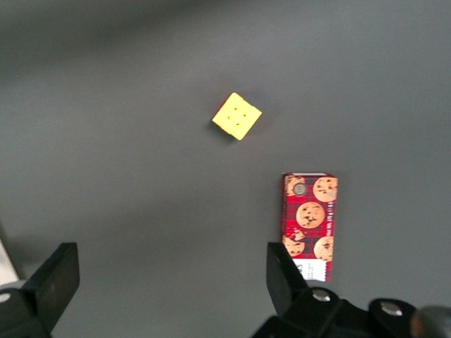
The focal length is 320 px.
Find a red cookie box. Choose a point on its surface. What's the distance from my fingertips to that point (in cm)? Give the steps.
Where the fingertips would meet: at (169, 248), depth: about 15.5 cm
Red cookie box: at (308, 192), depth: about 54.3 cm
Ahead = object depth - fingertip depth = 54.3 - 15.5 = 38.8 cm
Right of the fingertips: about 21.1 cm
Down from the fingertips: about 3.9 cm
Straight-line distance = sqrt(ahead^2 + right^2 + down^2) = sqrt(38.8^2 + 21.1^2 + 3.9^2) = 44.3 cm
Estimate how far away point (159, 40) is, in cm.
55.3
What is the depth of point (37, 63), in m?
0.560
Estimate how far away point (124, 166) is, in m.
0.581
